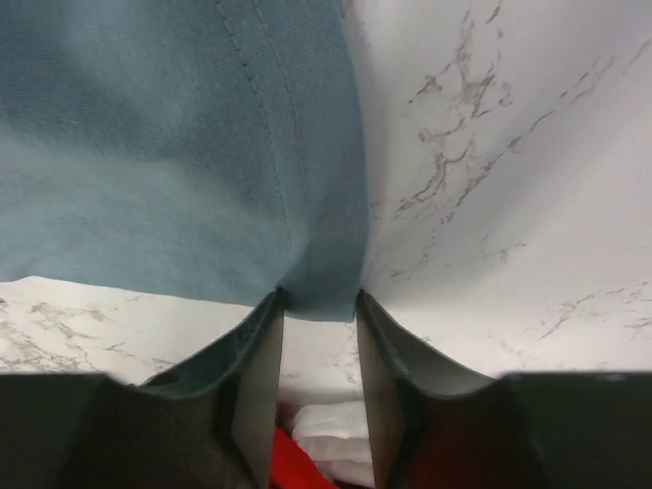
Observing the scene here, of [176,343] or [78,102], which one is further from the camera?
[176,343]

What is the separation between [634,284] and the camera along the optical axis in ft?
0.42

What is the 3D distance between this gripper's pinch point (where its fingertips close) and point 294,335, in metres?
0.03

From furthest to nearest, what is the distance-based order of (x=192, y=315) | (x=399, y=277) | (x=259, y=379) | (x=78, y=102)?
(x=192, y=315) → (x=399, y=277) → (x=78, y=102) → (x=259, y=379)

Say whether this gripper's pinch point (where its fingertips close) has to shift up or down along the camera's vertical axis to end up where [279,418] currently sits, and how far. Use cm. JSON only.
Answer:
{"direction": "down", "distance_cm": 7.9}

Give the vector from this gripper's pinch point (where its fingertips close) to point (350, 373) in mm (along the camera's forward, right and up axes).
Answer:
(39, 15, -40)

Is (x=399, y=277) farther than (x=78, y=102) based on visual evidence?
Yes

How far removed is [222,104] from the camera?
0.332 ft

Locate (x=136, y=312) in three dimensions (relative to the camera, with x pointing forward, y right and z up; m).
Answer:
(0.174, -0.083, -0.029)

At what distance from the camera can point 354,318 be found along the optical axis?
15.8 centimetres

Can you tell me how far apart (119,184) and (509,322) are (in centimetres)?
14.4

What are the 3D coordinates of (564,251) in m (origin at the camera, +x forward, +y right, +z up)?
(0.122, 0.074, -0.002)

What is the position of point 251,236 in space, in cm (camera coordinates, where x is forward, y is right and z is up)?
(13.3, -2.4, 0.3)

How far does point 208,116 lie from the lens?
0.10 meters

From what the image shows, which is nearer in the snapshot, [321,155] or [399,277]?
[321,155]

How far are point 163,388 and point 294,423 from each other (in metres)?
0.17

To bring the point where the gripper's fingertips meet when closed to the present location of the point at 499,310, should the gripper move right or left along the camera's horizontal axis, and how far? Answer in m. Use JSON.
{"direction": "right", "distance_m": 0.066}

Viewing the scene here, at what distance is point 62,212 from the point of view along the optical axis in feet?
0.45

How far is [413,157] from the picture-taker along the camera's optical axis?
10.6cm

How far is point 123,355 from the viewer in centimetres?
20.4

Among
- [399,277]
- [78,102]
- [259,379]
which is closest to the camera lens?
[259,379]

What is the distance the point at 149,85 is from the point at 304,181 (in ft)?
0.15

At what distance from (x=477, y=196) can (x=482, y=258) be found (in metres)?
0.03

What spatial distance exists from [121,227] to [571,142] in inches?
5.49

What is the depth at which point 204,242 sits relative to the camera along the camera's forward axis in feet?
0.46

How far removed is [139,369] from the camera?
213 millimetres
